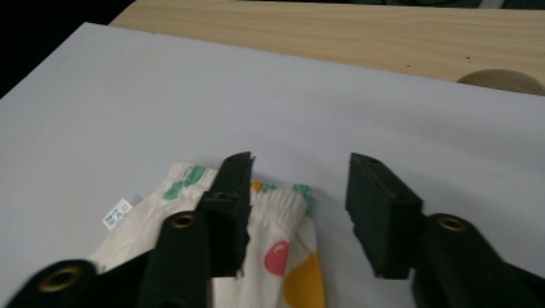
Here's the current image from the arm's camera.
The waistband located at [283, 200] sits 13.3 cm from the camera.
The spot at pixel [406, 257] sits 7.4 cm from the camera.
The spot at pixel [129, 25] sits 44.7 cm from the camera.
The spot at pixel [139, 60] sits 32.1 cm from the camera.
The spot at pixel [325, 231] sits 14.5 cm from the camera.
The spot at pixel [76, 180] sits 24.1 cm from the camera.
